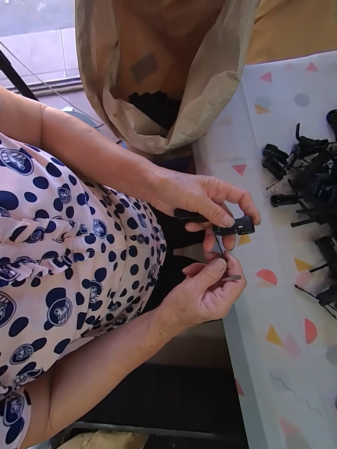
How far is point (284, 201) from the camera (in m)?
0.32
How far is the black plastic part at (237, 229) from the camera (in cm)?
22.4
